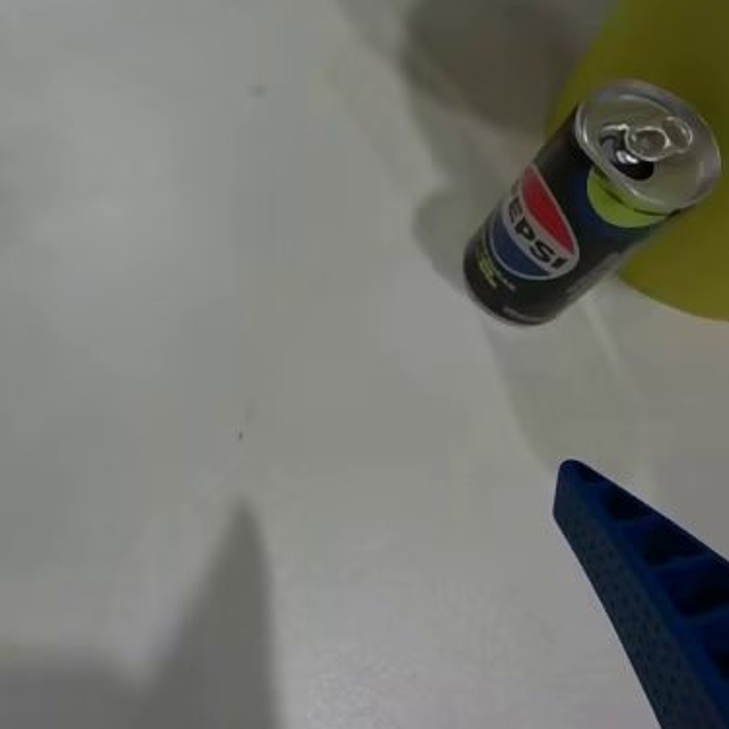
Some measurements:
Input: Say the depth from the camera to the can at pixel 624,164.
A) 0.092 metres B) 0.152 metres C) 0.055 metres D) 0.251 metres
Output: D)
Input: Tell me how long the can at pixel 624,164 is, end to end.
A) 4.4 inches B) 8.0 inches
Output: A)
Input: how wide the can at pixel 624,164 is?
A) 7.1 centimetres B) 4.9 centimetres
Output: B)
